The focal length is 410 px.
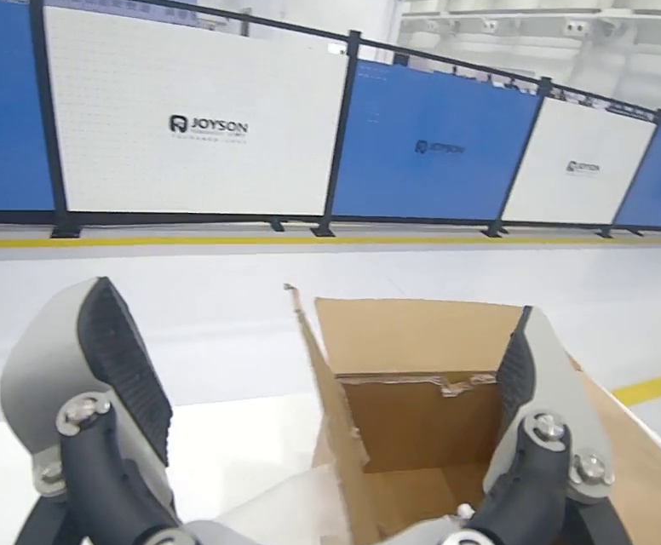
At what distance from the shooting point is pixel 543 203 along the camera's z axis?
3.38 m

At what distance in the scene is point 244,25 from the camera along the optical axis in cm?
207.4

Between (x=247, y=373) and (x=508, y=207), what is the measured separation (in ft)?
8.71

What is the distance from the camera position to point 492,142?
2.92 metres

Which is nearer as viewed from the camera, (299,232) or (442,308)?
(442,308)

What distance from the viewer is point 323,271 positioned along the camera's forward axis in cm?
228.6

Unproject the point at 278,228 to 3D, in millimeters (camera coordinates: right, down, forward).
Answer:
(-337, -290, 2701)

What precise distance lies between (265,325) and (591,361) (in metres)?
1.59

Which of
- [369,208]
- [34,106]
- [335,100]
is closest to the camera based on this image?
[34,106]

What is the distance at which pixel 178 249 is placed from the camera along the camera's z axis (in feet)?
7.18

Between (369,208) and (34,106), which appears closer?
(34,106)

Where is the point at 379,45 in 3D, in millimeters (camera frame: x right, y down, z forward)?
(276, -1287, 2335)

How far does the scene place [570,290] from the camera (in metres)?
2.69

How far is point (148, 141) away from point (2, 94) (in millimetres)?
637

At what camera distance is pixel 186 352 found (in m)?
1.50

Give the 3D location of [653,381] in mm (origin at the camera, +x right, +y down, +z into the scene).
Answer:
(1558, 524, 1911)

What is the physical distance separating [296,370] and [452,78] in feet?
6.84

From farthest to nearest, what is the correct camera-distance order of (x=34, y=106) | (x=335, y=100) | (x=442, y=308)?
(x=335, y=100), (x=34, y=106), (x=442, y=308)

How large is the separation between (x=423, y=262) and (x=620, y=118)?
212.3cm

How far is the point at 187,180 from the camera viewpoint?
2.27 meters

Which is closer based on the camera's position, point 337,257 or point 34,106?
point 34,106

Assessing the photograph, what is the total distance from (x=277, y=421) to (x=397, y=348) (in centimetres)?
20.8

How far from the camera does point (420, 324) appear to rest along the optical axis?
1.593ft
